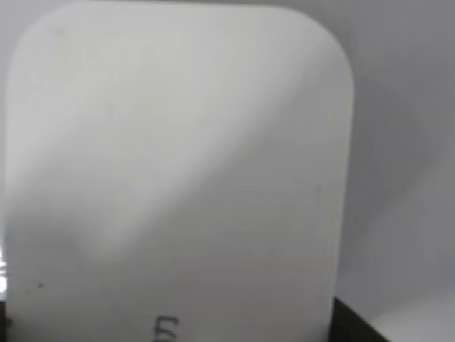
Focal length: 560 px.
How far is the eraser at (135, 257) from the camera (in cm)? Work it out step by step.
Physical size ≈ 5.9 cm
Endpoints: (5, 255), (336, 262)
Size in pixels = √((336 - 5)² + (262 - 255)²) = 331 px
Distance = focal length · physical size / size in pixels = 560 · 5.9 / 331 = 10.0 cm
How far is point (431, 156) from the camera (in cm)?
13.4
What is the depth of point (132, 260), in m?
0.100
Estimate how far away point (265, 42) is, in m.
0.094
